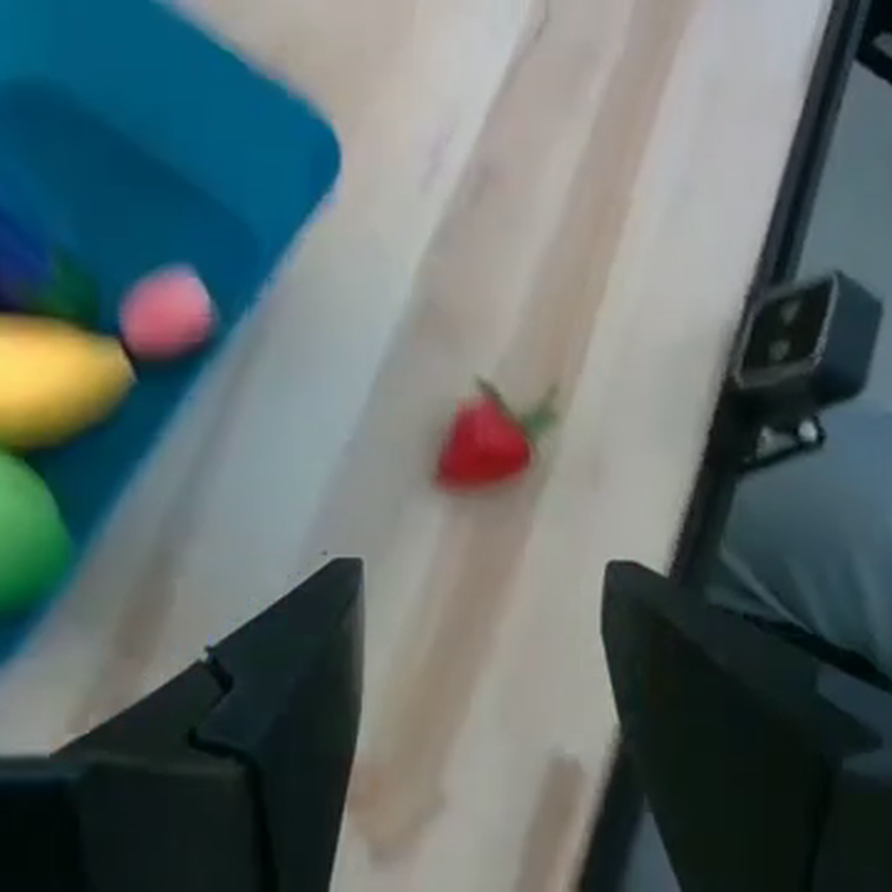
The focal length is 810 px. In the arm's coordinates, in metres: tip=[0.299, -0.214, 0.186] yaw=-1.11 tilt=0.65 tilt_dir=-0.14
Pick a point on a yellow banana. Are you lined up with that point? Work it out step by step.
Yellow banana: at (13, 380)
Spot straight below the gripper: (239, 597)
Error right in the image: about -0.072 m
Error up in the image: about 0.060 m
Image right, in the arm's axes = (cos(yaw), sin(yaw)) = (cos(-1.11), sin(-1.11)) = (0.445, -0.896)
Image up, in the arm's axes = (-sin(yaw), cos(yaw)) = (0.896, 0.445)
Move = error right * image right + error up * image up = -0.072 * (0.445, -0.896) + 0.060 * (0.896, 0.445) = (0.022, 0.091) m
Goal = tip + move = (0.299, -0.214) + (0.022, 0.091) = (0.321, -0.123) m
Distance to move = sqrt(0.022^2 + 0.091^2) = 0.094 m
Lined up (within 0.02 m)? 0.094 >= 0.02, so no
